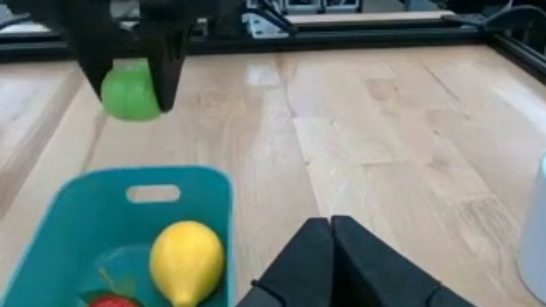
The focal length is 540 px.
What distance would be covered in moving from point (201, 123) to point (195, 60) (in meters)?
0.194

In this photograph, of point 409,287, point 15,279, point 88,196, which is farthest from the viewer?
point 88,196

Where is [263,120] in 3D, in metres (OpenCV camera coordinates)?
(-0.010, -0.035, 0.558)

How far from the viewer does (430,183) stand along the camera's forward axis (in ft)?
1.470

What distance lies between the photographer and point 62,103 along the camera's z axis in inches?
23.29

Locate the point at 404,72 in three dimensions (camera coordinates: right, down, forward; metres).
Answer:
(0.167, -0.104, 0.679)

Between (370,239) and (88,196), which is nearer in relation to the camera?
(370,239)

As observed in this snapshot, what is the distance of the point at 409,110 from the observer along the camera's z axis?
1.897 ft

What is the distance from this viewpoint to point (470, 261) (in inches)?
14.12

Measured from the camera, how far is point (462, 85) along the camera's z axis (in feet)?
2.100

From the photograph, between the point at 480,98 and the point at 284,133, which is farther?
the point at 480,98

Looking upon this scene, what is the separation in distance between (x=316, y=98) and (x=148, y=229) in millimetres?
303

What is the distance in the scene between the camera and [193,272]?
302mm

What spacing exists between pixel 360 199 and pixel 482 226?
0.304ft

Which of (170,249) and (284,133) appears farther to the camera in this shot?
(284,133)

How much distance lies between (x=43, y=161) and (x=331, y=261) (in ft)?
1.490

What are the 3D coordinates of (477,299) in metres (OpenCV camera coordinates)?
(0.127, 0.091, 0.330)

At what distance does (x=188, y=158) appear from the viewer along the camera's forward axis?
48.8 cm

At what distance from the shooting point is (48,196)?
430 mm

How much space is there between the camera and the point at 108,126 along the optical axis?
542 millimetres

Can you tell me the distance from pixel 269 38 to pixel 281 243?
43.0cm

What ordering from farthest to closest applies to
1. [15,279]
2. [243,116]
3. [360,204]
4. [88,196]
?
[243,116] > [360,204] > [88,196] > [15,279]

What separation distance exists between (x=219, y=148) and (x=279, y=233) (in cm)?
14.2
